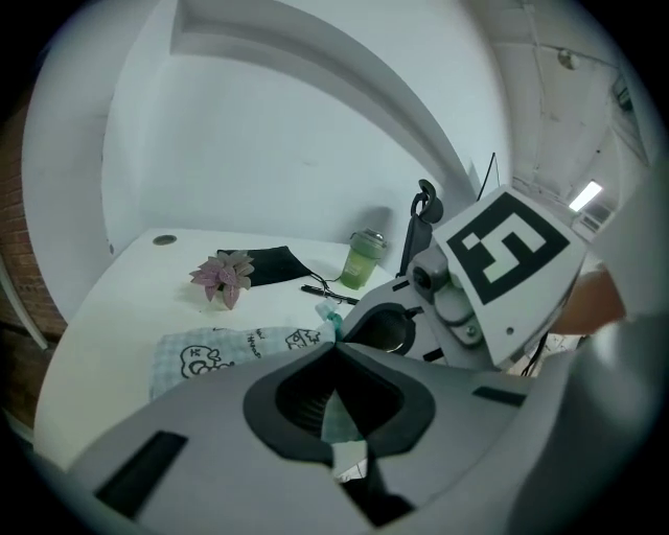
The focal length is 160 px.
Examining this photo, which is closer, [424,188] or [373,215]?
[424,188]

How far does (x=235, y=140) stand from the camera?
369 mm

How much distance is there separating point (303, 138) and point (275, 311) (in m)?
0.57

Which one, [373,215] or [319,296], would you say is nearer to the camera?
[319,296]

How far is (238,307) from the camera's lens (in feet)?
0.77

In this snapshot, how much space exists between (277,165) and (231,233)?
0.28m

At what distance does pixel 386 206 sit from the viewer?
828 millimetres

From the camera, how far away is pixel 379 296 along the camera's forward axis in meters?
0.14

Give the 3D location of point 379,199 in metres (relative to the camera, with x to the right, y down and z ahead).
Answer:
(0.248, -0.354, 0.779)

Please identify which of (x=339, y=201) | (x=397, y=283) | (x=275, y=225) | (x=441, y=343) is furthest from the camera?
(x=339, y=201)

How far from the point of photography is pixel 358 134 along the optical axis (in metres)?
0.54

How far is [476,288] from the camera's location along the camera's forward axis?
6.2cm

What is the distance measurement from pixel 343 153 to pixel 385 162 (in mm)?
245

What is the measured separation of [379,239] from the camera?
35.5 centimetres

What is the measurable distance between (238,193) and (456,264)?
602 millimetres

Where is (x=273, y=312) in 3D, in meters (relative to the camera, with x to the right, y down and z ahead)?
(-0.101, 0.080, 0.253)

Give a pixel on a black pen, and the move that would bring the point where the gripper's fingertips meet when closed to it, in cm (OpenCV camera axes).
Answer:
[323, 293], offset (-2.9, 0.6, 23.0)

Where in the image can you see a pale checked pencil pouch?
(225, 349)

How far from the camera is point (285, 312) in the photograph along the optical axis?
26.2 cm
